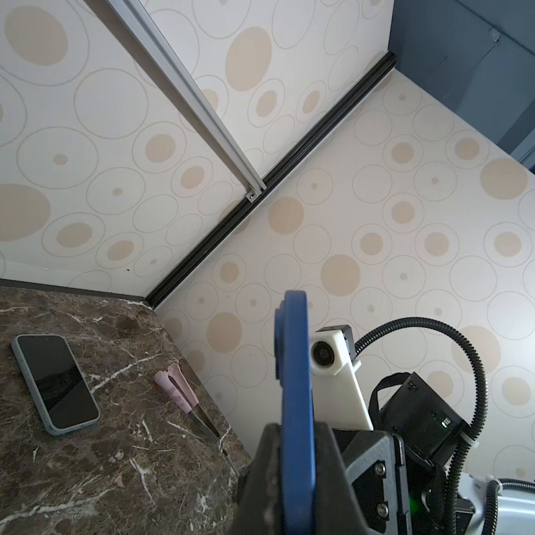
Q1. What is the true length of the phone @ 67,407, not its size in pixels, in mm? Answer in JSON.
A1. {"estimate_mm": 151}

Q2. Depth reading at the phone @ 67,407, in mm? Answer in JSON.
A2. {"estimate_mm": 410}

